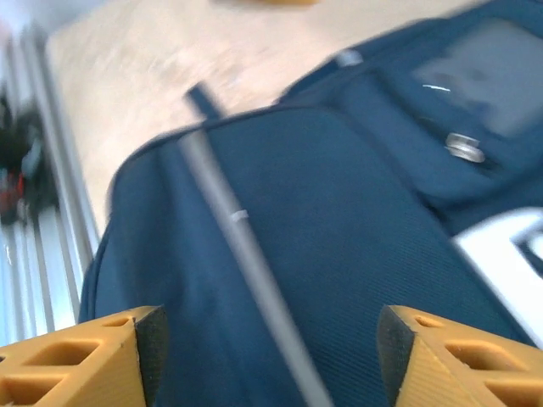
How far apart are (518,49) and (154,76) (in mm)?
390

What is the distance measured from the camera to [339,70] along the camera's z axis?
26.4 centimetres

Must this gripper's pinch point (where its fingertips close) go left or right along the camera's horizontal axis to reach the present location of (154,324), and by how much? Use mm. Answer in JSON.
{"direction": "left", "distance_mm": 32}

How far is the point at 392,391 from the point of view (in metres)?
0.085

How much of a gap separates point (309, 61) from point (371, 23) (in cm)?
8.3

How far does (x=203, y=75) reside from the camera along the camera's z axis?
1.351 ft

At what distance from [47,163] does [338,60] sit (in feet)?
1.220

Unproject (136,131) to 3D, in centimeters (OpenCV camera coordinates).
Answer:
(-16.5, -8.6, 39.9)

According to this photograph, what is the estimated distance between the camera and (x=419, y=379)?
0.069 m

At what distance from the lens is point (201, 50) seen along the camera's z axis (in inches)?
16.99

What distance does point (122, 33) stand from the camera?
0.497 meters

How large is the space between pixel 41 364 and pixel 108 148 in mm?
379

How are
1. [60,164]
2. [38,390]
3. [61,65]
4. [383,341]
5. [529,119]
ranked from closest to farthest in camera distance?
[38,390] < [383,341] < [529,119] < [60,164] < [61,65]

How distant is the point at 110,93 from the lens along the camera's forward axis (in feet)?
1.451

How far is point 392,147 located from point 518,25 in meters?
0.135

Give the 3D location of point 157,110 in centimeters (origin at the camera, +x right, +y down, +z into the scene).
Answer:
(-14.2, -11.3, 40.5)

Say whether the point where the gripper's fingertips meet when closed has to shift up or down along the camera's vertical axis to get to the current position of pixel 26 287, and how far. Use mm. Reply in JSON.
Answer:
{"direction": "down", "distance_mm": 53}

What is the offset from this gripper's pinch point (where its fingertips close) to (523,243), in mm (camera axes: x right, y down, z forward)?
(133, -14, 82)

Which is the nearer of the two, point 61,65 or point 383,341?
point 383,341

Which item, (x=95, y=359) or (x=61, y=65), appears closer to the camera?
(x=95, y=359)

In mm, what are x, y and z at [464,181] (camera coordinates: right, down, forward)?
(111, -12, 190)

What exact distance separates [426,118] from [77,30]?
571mm

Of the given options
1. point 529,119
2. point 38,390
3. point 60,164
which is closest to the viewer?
point 38,390

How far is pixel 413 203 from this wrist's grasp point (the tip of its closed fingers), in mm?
134

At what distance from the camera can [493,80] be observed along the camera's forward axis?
0.720 ft

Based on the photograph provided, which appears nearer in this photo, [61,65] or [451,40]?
[451,40]

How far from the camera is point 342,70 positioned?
10.35 inches
